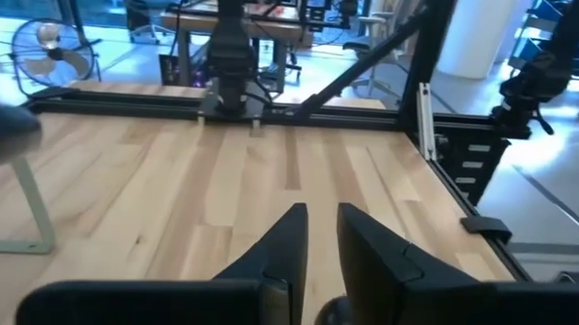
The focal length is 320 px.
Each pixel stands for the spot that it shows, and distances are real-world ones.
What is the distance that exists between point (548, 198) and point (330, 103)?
7.560 feet

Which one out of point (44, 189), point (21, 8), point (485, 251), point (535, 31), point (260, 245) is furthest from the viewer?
point (535, 31)

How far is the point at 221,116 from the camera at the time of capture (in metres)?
0.62

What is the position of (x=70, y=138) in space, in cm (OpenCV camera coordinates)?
(-37.6, -4.1, 54.7)

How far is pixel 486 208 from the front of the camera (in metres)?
2.04

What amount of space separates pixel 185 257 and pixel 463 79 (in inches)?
186.06

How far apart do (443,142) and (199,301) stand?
735 mm

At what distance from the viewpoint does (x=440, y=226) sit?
0.42m

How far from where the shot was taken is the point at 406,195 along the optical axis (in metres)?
0.47

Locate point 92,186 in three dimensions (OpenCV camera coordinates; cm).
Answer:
(-27.2, 3.3, 44.0)

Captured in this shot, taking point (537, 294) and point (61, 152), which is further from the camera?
point (61, 152)

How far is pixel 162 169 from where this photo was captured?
0.48 metres

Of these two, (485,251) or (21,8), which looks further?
(21,8)

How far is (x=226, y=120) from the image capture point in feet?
2.07

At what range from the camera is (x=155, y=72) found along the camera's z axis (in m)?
3.46

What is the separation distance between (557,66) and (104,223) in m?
0.81

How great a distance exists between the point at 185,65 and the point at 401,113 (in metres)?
1.62

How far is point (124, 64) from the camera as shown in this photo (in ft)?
11.76

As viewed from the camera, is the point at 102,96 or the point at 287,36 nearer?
the point at 102,96

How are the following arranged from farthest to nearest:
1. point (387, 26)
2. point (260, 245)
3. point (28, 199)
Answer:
point (387, 26), point (28, 199), point (260, 245)

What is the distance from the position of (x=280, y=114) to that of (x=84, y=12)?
4.38 meters

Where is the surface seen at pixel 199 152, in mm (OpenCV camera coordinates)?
(-153, -17, 538)

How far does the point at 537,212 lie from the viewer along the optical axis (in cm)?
202.8
